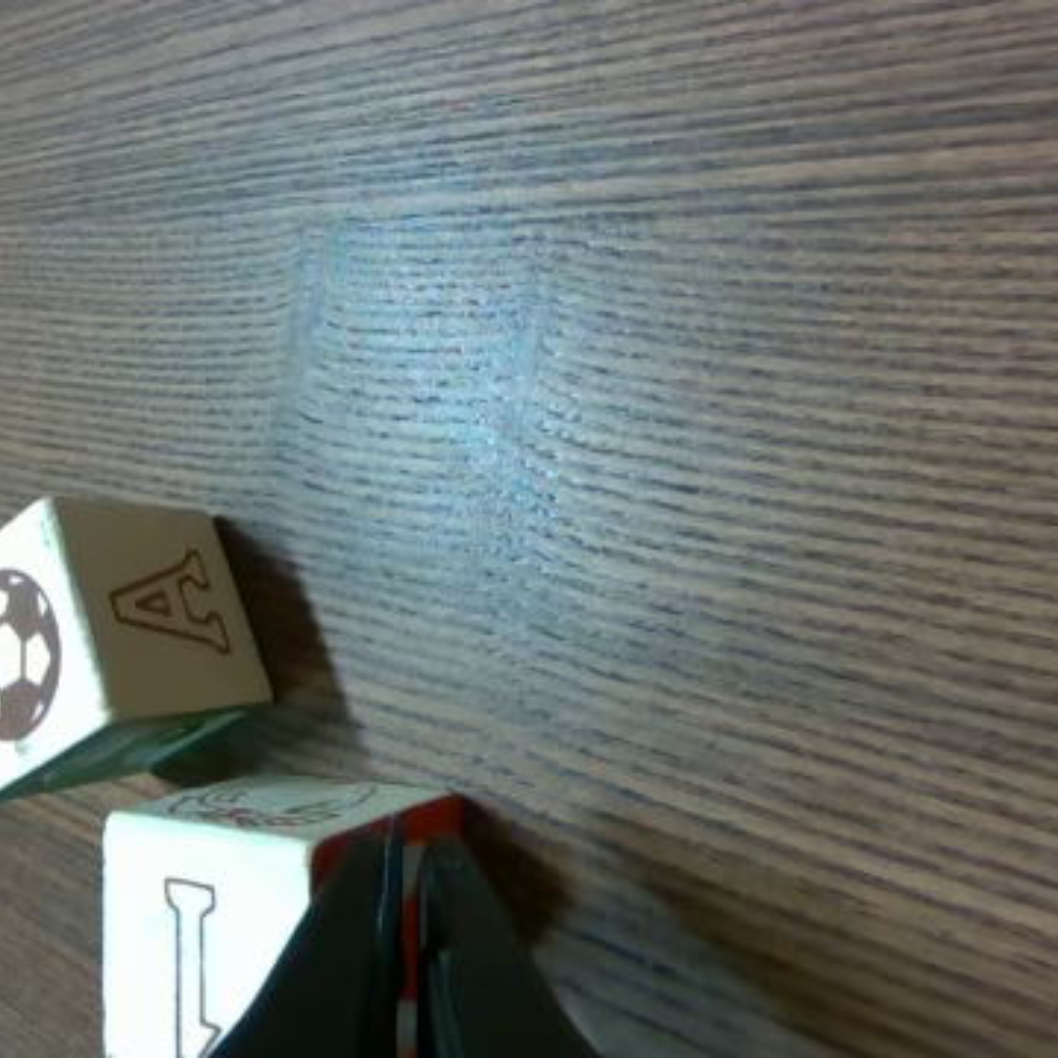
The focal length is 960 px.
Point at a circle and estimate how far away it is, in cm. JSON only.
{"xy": [10, 650], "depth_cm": 12.0}
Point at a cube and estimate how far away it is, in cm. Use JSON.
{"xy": [101, 659], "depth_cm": 11.3}
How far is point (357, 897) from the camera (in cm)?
7.6
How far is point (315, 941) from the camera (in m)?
0.069
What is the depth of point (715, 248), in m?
0.106
